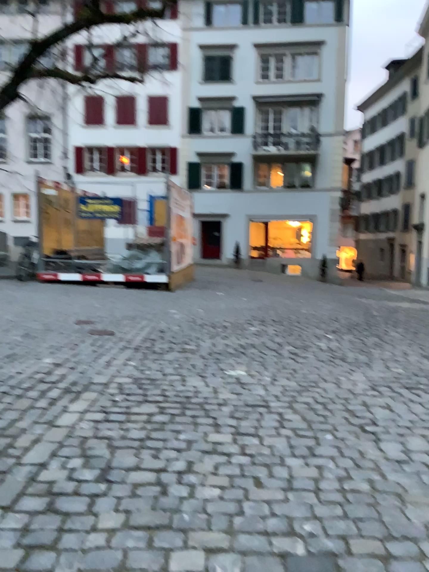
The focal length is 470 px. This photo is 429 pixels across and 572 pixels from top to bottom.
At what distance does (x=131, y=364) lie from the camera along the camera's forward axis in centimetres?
438

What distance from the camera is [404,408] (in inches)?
140

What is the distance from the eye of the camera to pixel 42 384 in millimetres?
3719

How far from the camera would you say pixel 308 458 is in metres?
2.68

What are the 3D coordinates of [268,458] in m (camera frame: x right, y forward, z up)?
(0.31, 2.66, -1.01)

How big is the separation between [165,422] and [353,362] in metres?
2.39

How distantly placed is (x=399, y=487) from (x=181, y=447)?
1.20 metres

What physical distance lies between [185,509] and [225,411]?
4.10 ft

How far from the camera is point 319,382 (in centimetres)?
411

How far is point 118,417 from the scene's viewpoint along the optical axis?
3150mm

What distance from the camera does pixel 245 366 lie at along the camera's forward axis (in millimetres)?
4508

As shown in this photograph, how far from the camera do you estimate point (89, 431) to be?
293 centimetres

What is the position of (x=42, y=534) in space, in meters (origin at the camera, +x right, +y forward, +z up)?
(-0.71, 1.93, -1.05)

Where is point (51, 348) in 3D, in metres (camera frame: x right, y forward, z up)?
(-1.62, 4.67, -0.69)

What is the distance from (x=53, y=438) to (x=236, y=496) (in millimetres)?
1226

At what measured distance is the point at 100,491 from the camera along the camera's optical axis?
2.26 meters

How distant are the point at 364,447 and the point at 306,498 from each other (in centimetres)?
77
